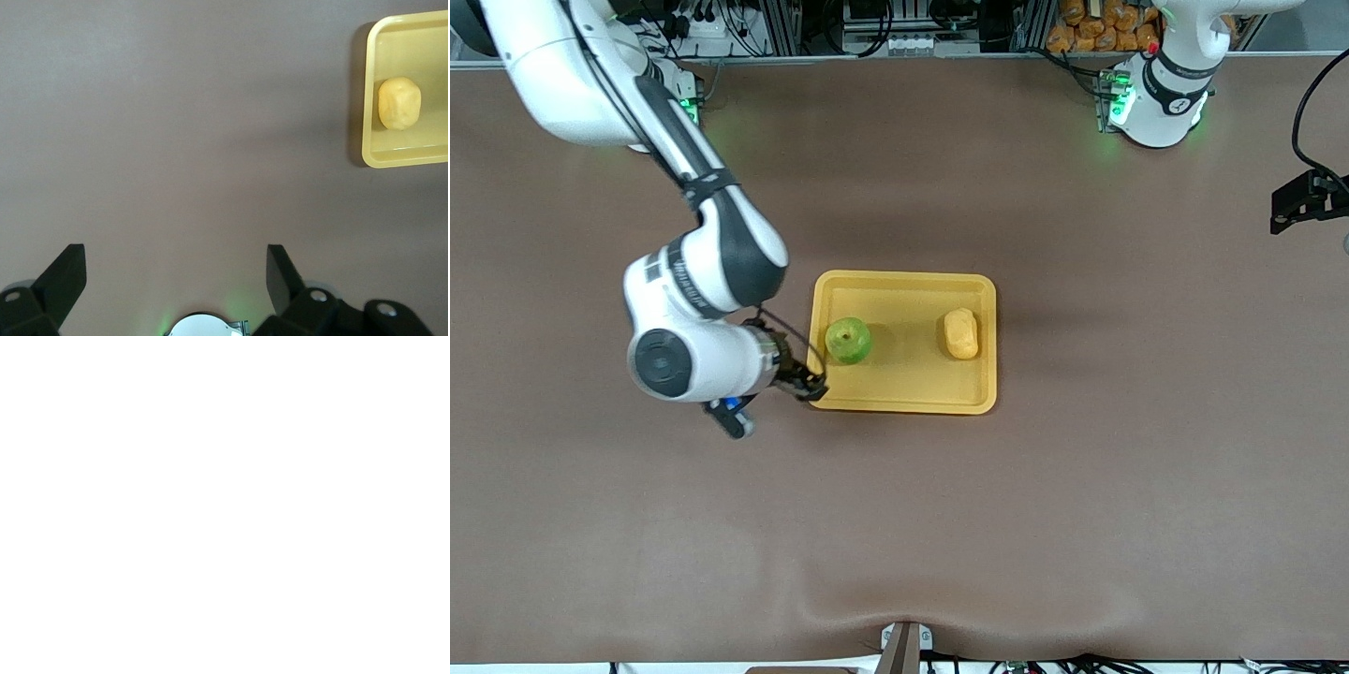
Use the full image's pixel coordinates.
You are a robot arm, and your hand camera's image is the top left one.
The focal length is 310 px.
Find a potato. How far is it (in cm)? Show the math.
Position in the image: (399, 102)
Edges: (399, 78), (399, 130)
Span in pixels = 130 - 78 = 52 px
True span ≈ 8.9 cm
Distance from the camera = focal length * true span / span in pixels = 310 * 8.9 / 52 = 53.1 cm
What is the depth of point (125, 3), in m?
0.51
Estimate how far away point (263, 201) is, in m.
0.60
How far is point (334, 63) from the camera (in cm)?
53.3
